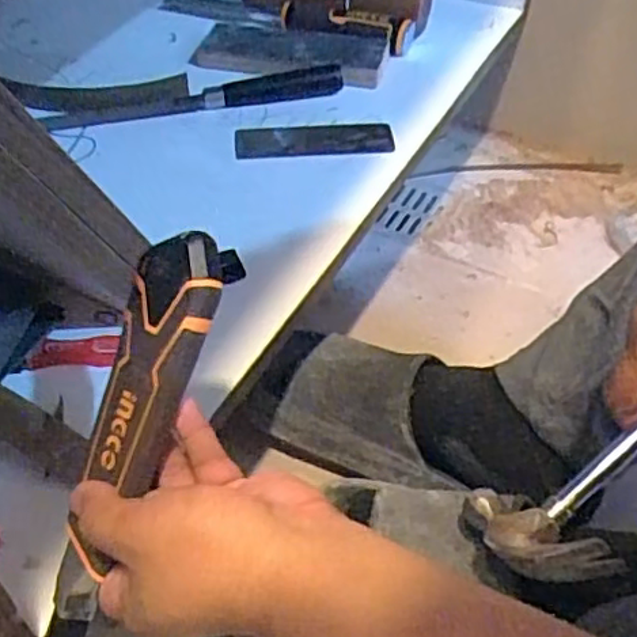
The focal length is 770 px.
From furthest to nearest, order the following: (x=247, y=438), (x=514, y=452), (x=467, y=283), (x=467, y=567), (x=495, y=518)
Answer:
(x=467, y=283) → (x=247, y=438) → (x=514, y=452) → (x=467, y=567) → (x=495, y=518)

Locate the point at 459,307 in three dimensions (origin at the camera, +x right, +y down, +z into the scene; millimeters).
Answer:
(136, -11, 779)

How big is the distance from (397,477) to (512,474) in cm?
8.3

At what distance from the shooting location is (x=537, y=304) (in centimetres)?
78.2

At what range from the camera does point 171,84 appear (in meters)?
0.712

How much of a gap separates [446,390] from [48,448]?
0.955 feet

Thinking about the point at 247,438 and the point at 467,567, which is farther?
the point at 247,438

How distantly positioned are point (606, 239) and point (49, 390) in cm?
60.7

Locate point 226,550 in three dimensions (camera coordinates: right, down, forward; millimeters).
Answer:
(-36, 89, 296)

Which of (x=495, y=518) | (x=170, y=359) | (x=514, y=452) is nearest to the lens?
(x=170, y=359)

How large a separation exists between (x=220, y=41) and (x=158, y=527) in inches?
24.02

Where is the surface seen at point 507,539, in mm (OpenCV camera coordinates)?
(102, 121, 440)

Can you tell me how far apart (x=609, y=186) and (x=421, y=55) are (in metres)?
0.273

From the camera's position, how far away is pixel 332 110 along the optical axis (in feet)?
2.343

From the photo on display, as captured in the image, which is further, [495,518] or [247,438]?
[247,438]

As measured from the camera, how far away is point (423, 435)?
0.591m

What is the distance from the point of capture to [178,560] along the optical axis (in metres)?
0.297

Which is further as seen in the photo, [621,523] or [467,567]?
[621,523]

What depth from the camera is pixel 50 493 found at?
0.434 metres

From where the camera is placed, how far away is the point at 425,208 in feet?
2.904

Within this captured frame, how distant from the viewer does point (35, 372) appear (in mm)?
490

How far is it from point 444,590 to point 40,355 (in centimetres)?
31.4

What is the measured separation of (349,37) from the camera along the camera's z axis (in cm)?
76.2
